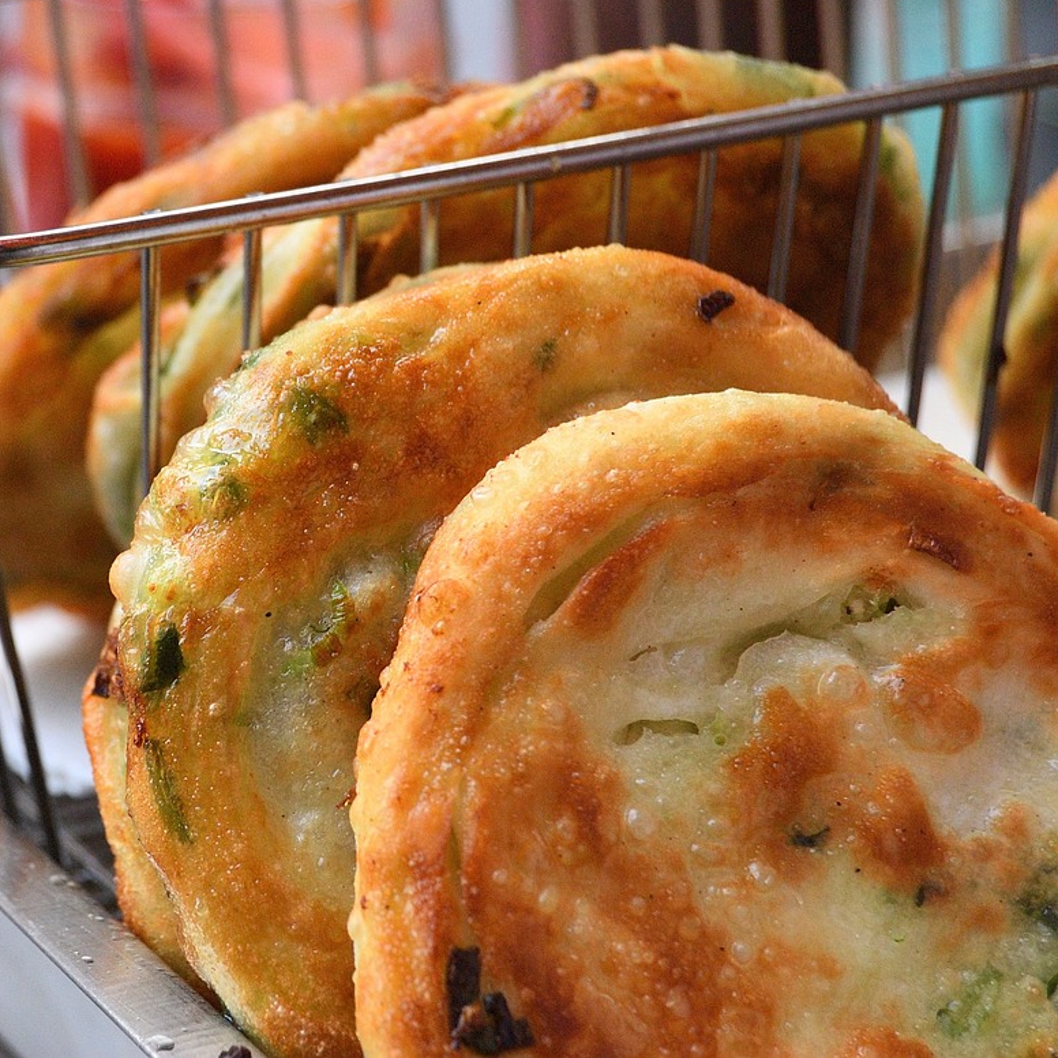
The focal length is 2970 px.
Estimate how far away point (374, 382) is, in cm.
32.1
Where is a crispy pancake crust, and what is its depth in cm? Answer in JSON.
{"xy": [573, 214], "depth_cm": 36.5}
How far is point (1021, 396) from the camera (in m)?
0.42
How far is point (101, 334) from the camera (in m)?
0.41
